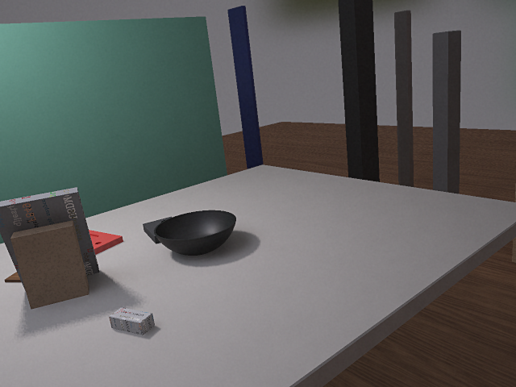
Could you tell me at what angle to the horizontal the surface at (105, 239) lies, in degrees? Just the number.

1

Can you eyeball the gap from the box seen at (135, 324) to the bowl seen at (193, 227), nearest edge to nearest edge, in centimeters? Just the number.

17.1

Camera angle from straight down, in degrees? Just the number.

74

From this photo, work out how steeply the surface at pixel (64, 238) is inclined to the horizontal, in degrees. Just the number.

90

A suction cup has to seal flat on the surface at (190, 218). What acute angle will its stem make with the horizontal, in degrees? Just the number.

25

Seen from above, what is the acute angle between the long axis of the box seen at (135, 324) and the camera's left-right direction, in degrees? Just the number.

27

